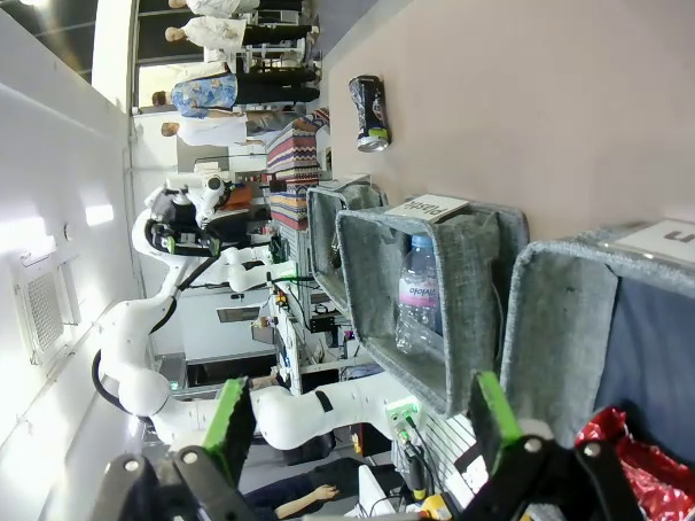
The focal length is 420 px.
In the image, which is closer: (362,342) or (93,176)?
(362,342)

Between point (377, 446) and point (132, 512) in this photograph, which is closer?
point (132, 512)

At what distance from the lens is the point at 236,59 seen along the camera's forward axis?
142.58 inches

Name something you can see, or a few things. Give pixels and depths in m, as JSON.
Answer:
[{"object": "Can basket", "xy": [560, 327], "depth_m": 0.317}, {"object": "red can", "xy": [634, 465], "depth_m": 0.222}, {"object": "silver can", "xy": [367, 110], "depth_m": 0.673}]

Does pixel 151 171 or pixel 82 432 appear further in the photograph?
pixel 151 171

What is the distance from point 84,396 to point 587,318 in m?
3.617

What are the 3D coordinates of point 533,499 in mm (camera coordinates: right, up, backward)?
(48, -62, -87)

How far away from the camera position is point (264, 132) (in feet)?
13.374

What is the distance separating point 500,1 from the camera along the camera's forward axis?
0.366 metres

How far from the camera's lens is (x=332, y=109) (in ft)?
3.283

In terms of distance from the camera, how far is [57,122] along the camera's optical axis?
269.7 centimetres

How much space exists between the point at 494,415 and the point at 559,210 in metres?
0.296

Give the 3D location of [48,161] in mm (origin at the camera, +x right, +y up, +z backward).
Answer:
(-2333, 779, -2586)

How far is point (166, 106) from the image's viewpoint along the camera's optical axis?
13.491ft

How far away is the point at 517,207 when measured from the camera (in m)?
0.405

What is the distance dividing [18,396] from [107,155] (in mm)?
3030

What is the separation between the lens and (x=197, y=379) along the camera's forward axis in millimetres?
5107

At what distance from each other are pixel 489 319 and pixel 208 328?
5.413 meters
